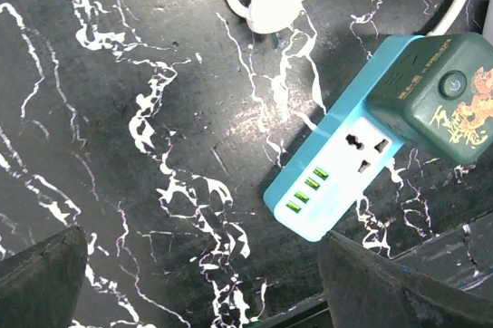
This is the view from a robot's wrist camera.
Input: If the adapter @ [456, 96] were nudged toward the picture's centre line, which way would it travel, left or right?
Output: left
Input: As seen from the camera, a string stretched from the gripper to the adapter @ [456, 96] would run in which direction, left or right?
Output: right
